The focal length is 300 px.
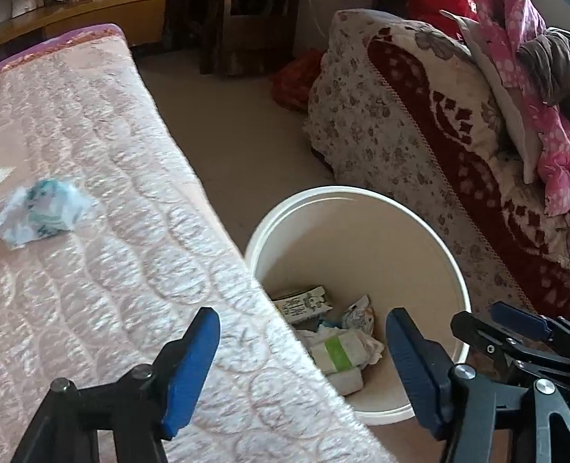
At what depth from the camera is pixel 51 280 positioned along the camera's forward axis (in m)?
0.140

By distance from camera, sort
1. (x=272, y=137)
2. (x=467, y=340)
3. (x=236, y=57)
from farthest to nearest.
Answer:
(x=236, y=57) → (x=272, y=137) → (x=467, y=340)

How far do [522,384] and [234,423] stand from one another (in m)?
0.145

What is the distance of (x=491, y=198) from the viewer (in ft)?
1.456

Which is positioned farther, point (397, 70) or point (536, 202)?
point (397, 70)

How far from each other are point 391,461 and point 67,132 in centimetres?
35.7

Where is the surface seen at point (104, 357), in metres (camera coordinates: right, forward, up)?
(-0.095, 0.125, -0.065)

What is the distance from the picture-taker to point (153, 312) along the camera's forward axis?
0.484 ft

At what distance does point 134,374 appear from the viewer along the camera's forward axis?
0.237 feet

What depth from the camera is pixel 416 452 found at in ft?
1.605

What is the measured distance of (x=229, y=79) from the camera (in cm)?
120.3

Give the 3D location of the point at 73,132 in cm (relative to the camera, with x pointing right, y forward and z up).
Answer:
(-19.7, 21.5, 9.1)

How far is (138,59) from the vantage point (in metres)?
1.213

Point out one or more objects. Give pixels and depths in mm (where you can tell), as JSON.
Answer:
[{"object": "quilted pink bed", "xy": [56, 242], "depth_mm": 154}, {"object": "crumpled wrapper", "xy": [38, 218]}]

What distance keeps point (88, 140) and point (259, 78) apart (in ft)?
3.976

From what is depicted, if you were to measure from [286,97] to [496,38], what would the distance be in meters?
0.831

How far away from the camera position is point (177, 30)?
1237mm

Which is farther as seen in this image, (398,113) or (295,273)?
(398,113)
